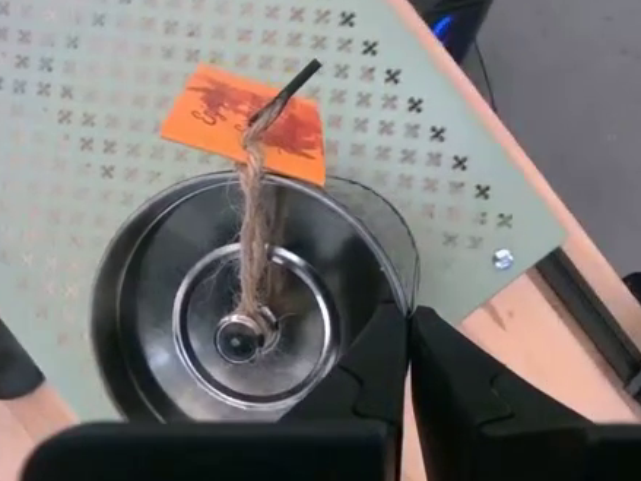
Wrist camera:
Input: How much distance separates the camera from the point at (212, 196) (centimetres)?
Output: Estimated at 12.9 cm.
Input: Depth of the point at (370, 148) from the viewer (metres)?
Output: Around 0.207 m.
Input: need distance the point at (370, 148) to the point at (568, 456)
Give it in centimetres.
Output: That's roughly 18.1 cm.
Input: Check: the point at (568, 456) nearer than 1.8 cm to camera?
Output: No.
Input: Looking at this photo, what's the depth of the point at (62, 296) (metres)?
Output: About 0.228 m.
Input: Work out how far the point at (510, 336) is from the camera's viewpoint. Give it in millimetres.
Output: About 344 mm from the camera.
